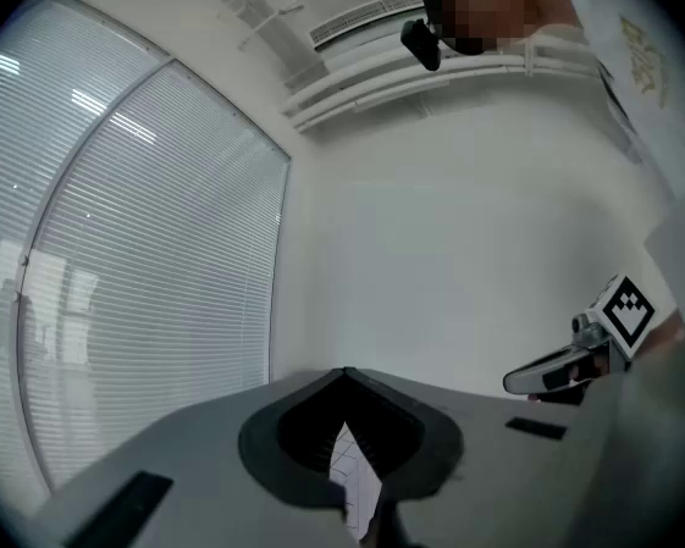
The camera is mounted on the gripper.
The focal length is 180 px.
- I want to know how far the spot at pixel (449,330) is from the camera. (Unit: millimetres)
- 806 mm
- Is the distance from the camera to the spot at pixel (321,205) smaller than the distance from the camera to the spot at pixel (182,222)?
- No
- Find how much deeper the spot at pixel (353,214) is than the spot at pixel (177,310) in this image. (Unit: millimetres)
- 675 mm
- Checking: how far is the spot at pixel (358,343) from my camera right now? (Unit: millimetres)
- 987 mm
